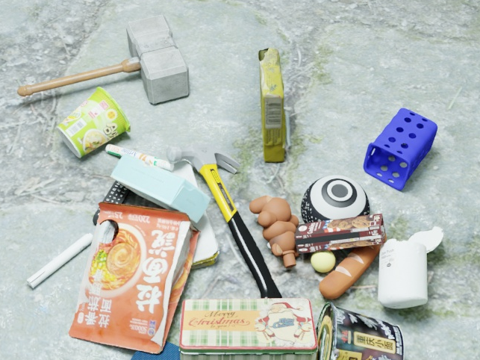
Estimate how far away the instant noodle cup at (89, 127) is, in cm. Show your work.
Edges: (67, 146), (118, 104)
True size: about 12.1 cm
Size in pixels = sqrt((118 - 67)^2 + (146 - 104)^2) = 66 px
Focal length: about 680 px
Distance from the camera = focal length * true size / size in pixels = 680 * 12.1 / 66 = 124.7 cm
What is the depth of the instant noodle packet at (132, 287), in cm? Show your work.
Edges: (152, 208), (118, 347)
True size: about 22.8 cm
Size in pixels = sqrt((152 - 118)^2 + (347 - 208)^2) = 143 px
Distance from the camera = focal length * true size / size in pixels = 680 * 22.8 / 143 = 108.4 cm
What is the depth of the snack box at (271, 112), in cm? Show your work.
Edges: (269, 48), (275, 162)
True size: about 20.5 cm
Size in pixels = sqrt((275 - 269)^2 + (162 - 48)^2) = 114 px
Distance from the camera = focal length * true size / size in pixels = 680 * 20.5 / 114 = 122.3 cm
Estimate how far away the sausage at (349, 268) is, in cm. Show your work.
Edges: (325, 299), (381, 243)
True size: about 13.1 cm
Size in pixels = sqrt((381 - 325)^2 + (299 - 243)^2) = 79 px
Distance from the camera = focal length * true size / size in pixels = 680 * 13.1 / 79 = 112.8 cm
